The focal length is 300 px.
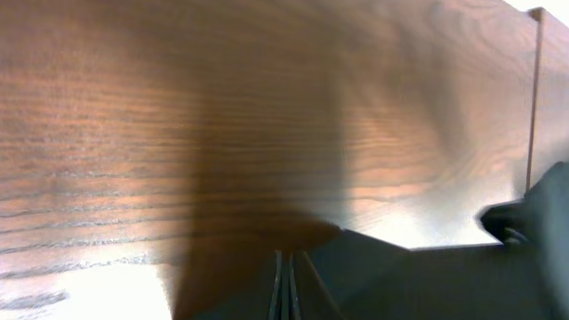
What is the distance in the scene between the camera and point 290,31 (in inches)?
11.22

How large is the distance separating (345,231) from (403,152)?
0.496 feet

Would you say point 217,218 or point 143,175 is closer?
point 143,175

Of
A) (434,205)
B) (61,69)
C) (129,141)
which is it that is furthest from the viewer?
(434,205)

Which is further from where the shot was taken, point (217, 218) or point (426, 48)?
point (426, 48)

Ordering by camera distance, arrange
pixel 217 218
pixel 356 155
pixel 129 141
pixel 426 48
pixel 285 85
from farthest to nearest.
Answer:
pixel 426 48 → pixel 356 155 → pixel 285 85 → pixel 217 218 → pixel 129 141

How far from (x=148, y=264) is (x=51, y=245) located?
0.063 meters

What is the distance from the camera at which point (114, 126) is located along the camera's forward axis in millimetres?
202

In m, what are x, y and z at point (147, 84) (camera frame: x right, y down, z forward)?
(-0.097, -0.053, 0.212)

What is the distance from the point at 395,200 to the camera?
0.421 m

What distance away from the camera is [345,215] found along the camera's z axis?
0.358 m

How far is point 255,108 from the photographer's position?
269mm

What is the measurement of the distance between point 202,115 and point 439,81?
39.5 cm

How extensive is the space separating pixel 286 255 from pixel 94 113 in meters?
0.211

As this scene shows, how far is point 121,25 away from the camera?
199mm

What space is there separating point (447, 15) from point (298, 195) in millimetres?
392

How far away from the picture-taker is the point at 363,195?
14.78 inches

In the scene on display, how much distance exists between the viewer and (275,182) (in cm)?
28.9

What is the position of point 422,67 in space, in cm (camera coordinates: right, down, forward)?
(20.1, -13.5, 43.6)

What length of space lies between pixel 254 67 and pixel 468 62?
0.448 m

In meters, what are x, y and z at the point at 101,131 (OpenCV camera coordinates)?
(-0.121, -0.019, 0.198)

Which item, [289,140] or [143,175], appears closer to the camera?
[143,175]

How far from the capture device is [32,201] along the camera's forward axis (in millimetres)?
178
